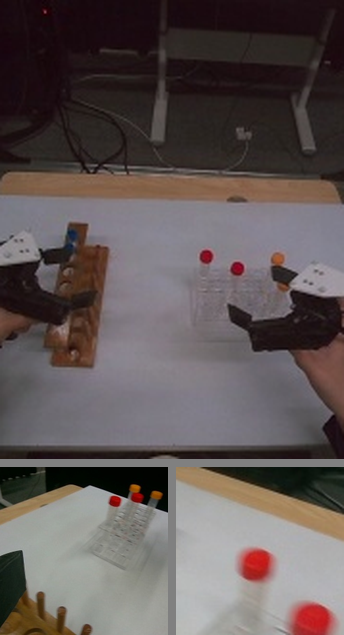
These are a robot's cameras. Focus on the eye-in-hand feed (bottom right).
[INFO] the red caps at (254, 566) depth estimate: 0.212 metres
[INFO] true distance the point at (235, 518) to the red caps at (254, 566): 0.289 metres
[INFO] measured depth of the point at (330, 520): 0.548 metres
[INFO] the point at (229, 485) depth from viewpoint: 0.619 metres
